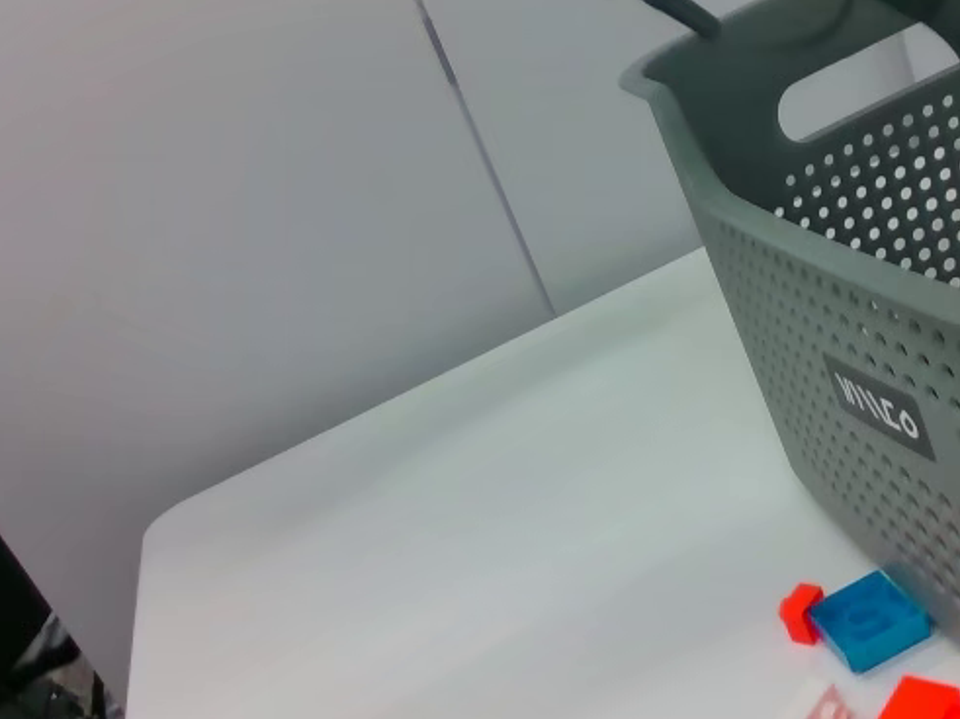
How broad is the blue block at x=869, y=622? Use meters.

I'd put it at 0.034 meters.

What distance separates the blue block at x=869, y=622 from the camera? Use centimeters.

Close to 41.4 centimeters.

